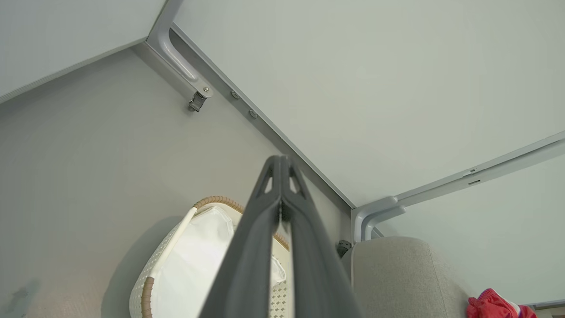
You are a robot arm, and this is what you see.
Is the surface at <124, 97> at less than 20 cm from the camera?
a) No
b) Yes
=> a
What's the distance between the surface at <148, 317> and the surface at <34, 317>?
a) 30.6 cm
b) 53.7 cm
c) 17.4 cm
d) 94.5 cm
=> c
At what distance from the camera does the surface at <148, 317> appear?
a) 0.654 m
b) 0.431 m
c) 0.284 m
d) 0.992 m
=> c
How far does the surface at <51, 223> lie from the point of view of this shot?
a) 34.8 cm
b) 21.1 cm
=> a
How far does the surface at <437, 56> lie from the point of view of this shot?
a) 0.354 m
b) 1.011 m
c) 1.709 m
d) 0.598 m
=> d
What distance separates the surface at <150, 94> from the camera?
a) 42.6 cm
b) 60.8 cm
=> b
